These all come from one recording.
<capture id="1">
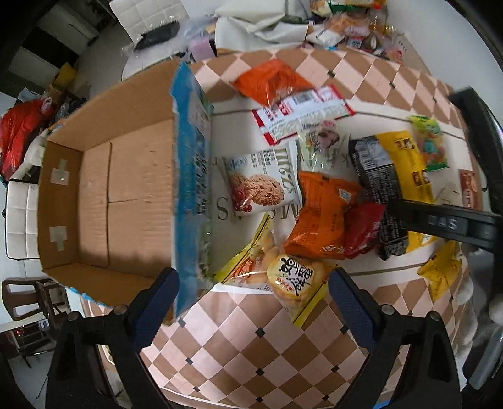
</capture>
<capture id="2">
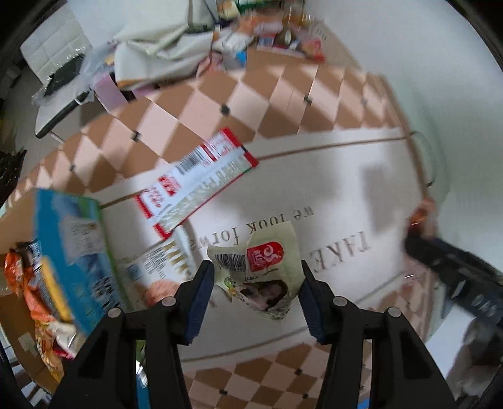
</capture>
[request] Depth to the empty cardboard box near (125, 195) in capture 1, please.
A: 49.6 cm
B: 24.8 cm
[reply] B
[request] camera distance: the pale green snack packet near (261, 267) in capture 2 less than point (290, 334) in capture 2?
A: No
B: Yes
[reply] B
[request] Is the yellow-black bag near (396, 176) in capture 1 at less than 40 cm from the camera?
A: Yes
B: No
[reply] A
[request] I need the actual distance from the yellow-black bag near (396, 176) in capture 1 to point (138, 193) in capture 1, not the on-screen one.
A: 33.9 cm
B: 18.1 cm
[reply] A
